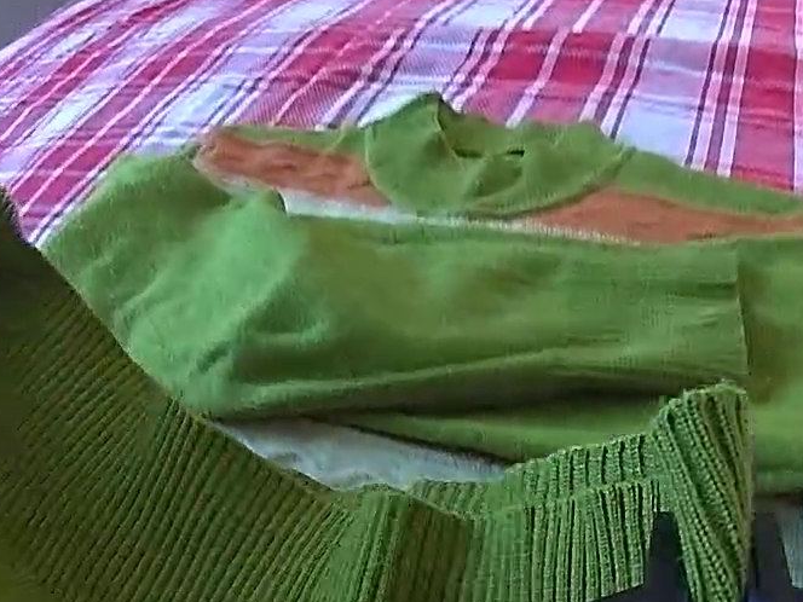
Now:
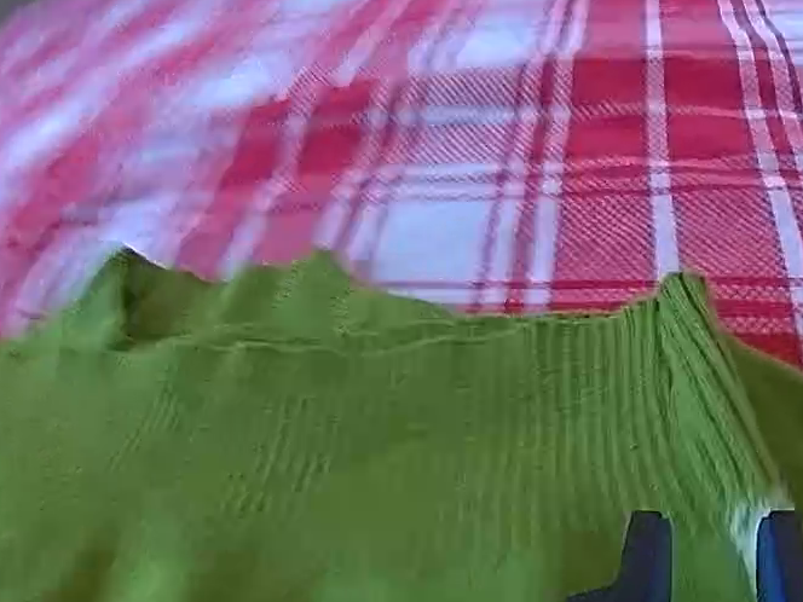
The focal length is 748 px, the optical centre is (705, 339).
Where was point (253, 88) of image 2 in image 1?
[496, 19]
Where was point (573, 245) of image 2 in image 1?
[746, 151]
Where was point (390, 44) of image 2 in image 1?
[602, 11]
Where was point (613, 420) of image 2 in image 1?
[770, 221]
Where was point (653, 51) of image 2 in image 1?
[801, 55]
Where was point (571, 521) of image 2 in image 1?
[746, 254]
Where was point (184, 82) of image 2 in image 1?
[436, 4]
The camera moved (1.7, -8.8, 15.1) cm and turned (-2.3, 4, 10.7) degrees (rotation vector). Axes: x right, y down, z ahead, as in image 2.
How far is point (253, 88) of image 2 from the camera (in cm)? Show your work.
Same point in image 1: (496, 19)
Lens distortion: too large to triangulate
Estimated depth ≈ 33.9 cm
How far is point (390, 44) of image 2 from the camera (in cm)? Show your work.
Same point in image 1: (602, 11)
Lens distortion: too large to triangulate
Estimated depth ≈ 36.5 cm
